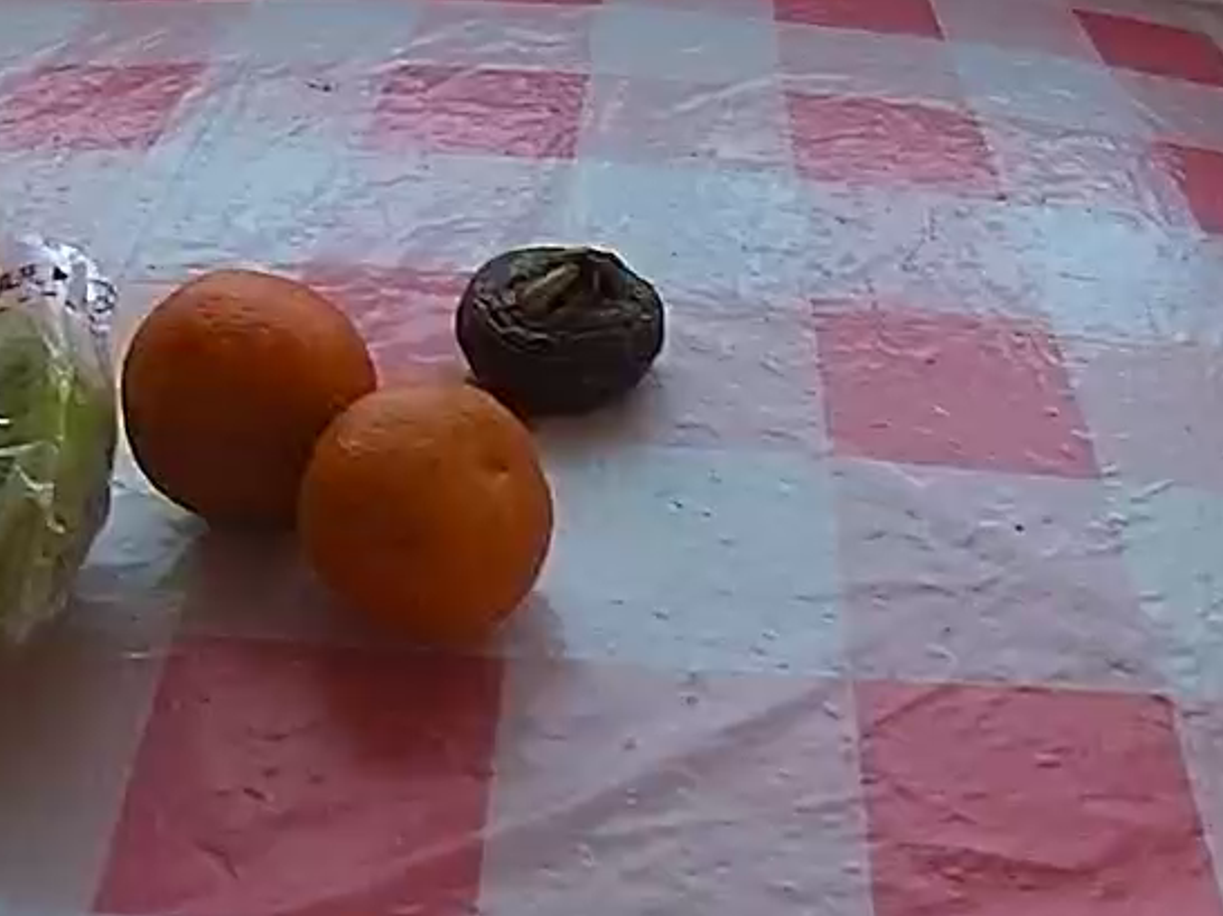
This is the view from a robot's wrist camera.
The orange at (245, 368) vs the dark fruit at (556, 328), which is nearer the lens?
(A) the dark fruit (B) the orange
(B) the orange
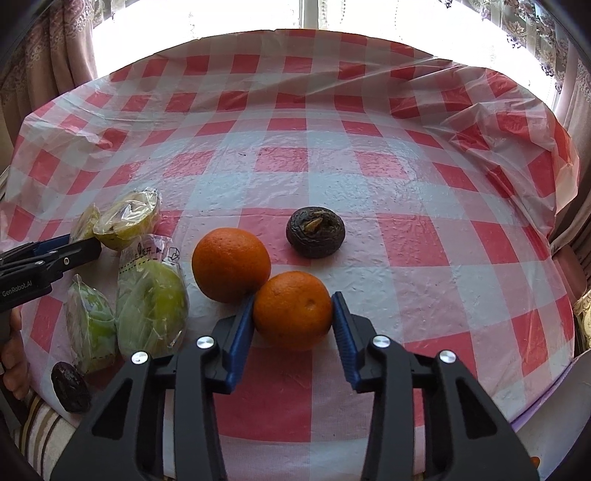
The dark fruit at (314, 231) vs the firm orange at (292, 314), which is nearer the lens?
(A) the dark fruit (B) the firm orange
(B) the firm orange
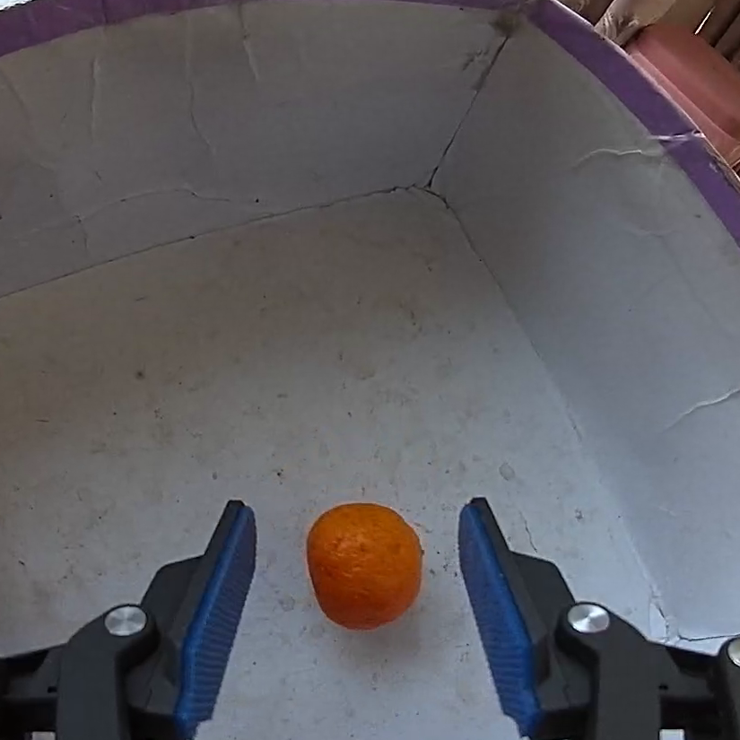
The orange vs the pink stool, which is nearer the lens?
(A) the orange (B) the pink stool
(A) the orange
